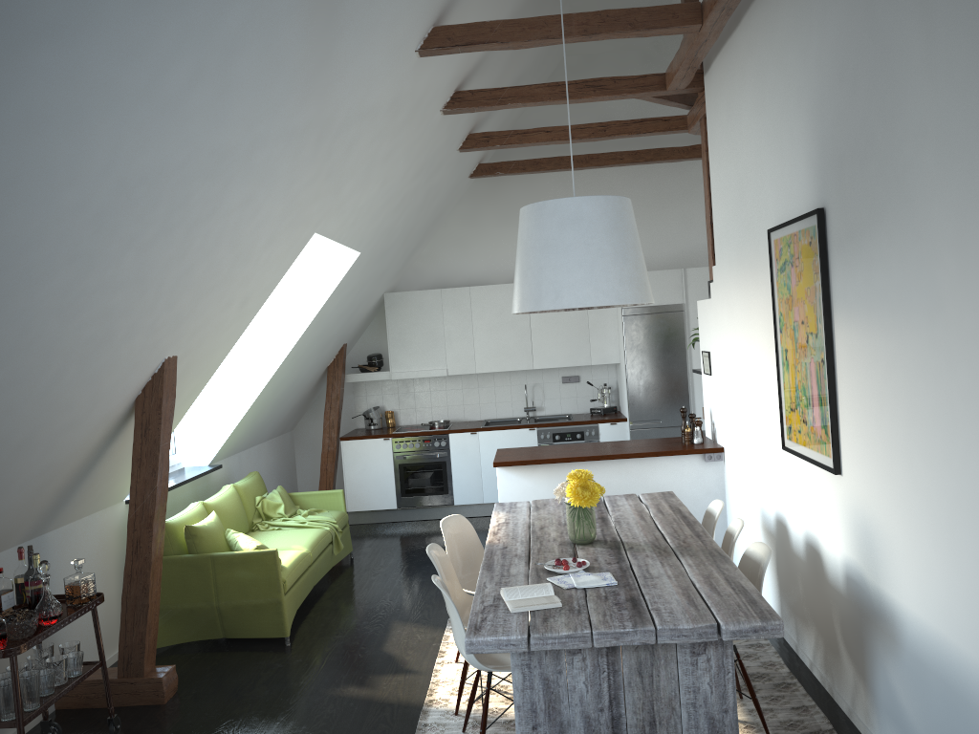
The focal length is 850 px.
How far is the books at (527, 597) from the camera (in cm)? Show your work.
Endpoints: (504, 602), (558, 597)
Real size: about 21.5 cm
Size in the image = sqrt((558 - 504)^2 + (602 - 597)^2) = 54 px
Depth = focal length * real size / size in the image = 850 * 21.5 / 54 = 338.4 cm
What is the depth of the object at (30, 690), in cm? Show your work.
Endpoints: (28, 670), (30, 711)
Real size: about 17.9 cm
Size in the image = sqrt((30 - 28)^2 + (711 - 670)^2) = 41 px
Depth = focal length * real size / size in the image = 850 * 17.9 / 41 = 371.1 cm
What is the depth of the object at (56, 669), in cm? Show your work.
Endpoints: (54, 656), (63, 685)
Real size: about 13.6 cm
Size in the image = sqrt((63 - 54)^2 + (685 - 656)^2) = 30 px
Depth = focal length * real size / size in the image = 850 * 13.6 / 30 = 385.3 cm
